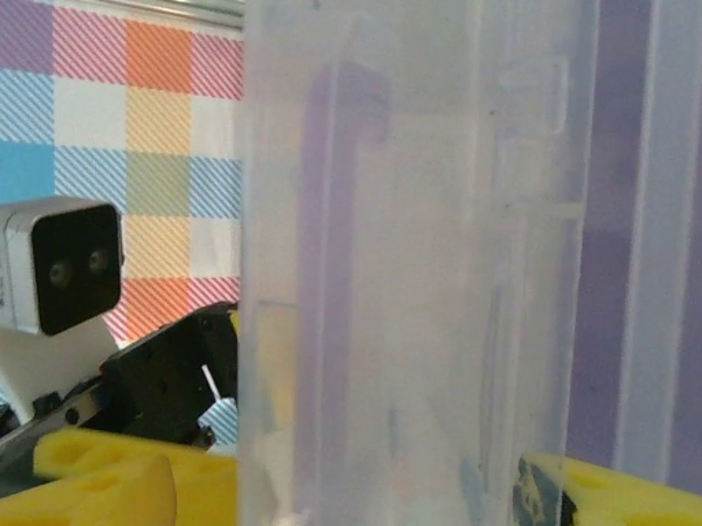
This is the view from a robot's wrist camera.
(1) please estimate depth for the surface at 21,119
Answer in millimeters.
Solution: approx. 667 mm
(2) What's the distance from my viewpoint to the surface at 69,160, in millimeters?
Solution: approx. 696 mm
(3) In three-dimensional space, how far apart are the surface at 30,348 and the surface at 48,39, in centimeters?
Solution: approx. 64.4 cm
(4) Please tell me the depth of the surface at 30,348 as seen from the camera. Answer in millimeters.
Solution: approx. 185 mm
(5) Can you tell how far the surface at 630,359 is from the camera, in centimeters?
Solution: approx. 25.9 cm
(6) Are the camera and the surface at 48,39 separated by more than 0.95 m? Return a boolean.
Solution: false
